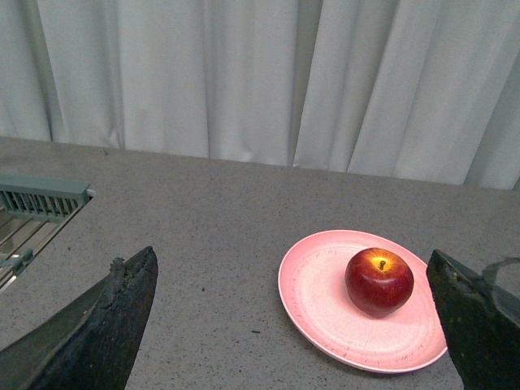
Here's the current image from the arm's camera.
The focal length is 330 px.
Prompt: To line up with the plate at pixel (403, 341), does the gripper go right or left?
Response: Right

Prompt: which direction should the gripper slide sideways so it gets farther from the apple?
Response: Left

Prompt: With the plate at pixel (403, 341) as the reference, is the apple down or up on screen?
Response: Up

